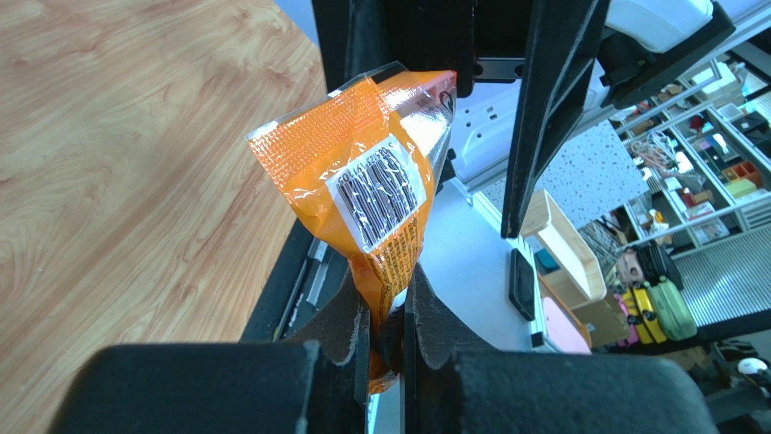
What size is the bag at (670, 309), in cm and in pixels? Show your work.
True span ≈ 49.5 cm
Endpoints: (658, 284), (685, 339)
Span in the image = sqrt((685 - 658)^2 + (339 - 284)^2) = 61 px
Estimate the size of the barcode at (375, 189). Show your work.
True span ≈ 1.9 cm
Endpoints: (354, 161), (401, 223)
Span in the image = sqrt((401 - 354)^2 + (223 - 161)^2) = 78 px
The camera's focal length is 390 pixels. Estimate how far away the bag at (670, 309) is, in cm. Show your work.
Depth = focal length * true span / span in the image = 390 * 49.5 / 61 = 316.5 cm
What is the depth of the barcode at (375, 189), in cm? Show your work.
Depth = focal length * true span / span in the image = 390 * 1.9 / 78 = 9.5 cm
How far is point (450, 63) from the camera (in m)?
0.171
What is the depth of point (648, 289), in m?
3.493
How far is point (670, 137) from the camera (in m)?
4.300
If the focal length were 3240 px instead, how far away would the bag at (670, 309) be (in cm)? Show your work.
Depth = focal length * true span / span in the image = 3240 * 49.5 / 61 = 2629.2 cm
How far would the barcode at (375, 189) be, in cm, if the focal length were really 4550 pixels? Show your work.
Depth = focal length * true span / span in the image = 4550 * 1.9 / 78 = 110.8 cm
